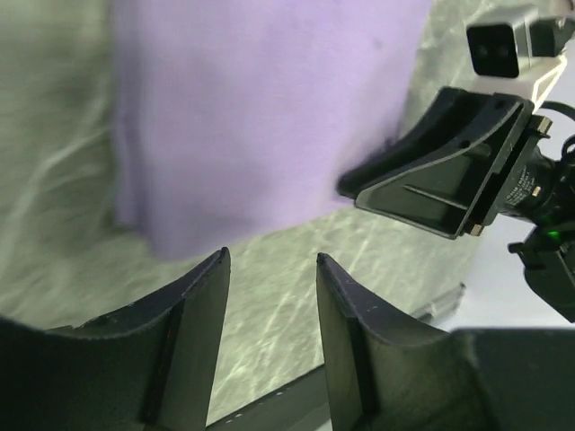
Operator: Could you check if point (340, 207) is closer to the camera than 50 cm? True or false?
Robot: true
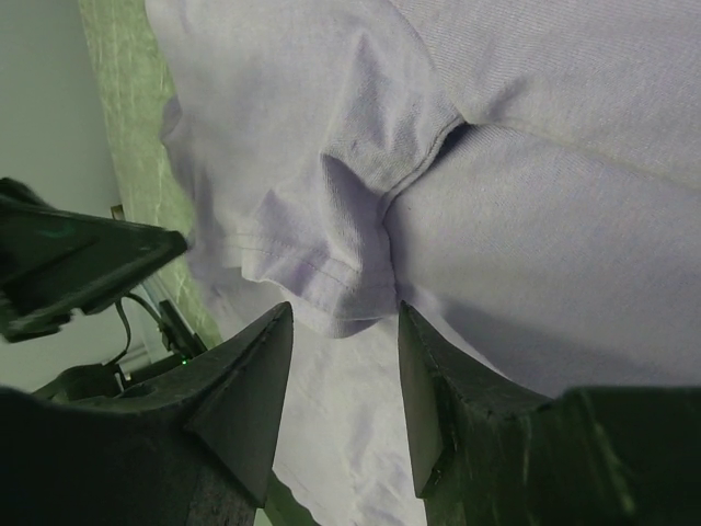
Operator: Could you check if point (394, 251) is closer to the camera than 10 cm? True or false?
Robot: false
